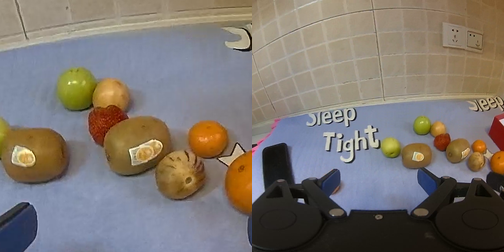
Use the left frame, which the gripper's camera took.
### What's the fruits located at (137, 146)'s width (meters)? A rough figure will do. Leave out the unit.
0.06

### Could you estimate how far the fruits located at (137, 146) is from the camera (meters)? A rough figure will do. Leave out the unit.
0.30

